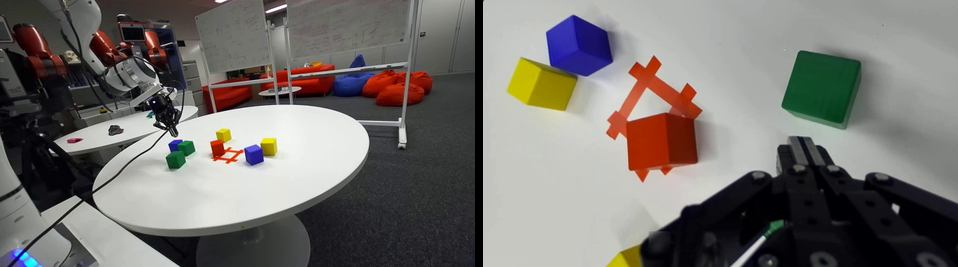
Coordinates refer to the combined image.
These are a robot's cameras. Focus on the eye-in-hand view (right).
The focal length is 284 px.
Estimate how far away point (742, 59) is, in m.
0.303
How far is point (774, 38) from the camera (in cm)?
29.3
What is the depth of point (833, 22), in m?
0.274
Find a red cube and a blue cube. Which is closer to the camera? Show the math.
Red cube: at (661, 142), depth ≈ 26.7 cm
Blue cube: at (578, 46), depth ≈ 32.9 cm
Comparison: 26.7 < 32.9
Closer to the camera: red cube
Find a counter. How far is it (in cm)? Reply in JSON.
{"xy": [732, 21], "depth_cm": 31.4}
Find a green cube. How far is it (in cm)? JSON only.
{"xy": [816, 88], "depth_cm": 21.9}
